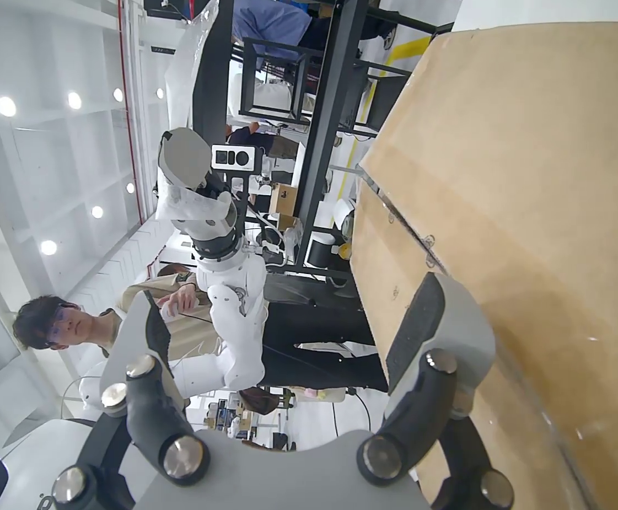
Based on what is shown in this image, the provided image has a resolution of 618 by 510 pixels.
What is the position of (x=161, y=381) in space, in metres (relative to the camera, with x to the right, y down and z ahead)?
(-0.043, 0.037, 0.073)

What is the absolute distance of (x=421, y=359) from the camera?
0.249 feet

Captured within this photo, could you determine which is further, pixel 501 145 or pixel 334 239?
pixel 334 239

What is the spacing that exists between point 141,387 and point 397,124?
25.4 centimetres

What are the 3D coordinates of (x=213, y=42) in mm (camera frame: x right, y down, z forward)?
(-231, -513, 623)

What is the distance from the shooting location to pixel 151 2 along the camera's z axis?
98.91 inches

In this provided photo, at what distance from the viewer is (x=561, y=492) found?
7.7 cm

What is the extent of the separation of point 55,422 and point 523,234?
66.2 centimetres

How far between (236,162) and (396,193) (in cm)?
22.8

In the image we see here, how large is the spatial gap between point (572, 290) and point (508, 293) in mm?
23

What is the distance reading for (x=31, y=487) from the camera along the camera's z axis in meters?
0.295

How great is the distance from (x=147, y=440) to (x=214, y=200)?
24.9 centimetres

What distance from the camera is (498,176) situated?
131 mm

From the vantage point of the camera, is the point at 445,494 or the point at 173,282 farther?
the point at 173,282

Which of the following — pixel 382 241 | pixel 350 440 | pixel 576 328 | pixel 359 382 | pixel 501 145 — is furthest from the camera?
pixel 359 382

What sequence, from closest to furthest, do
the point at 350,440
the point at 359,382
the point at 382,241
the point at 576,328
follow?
the point at 350,440 < the point at 576,328 < the point at 382,241 < the point at 359,382

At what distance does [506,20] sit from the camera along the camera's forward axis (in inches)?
13.58

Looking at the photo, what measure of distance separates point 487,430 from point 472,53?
0.711ft

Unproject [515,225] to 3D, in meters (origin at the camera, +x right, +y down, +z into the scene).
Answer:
(0.089, -0.012, 0.115)

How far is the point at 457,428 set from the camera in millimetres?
75

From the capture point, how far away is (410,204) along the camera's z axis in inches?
7.45

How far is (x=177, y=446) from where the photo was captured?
0.054m

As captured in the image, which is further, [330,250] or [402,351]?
[330,250]
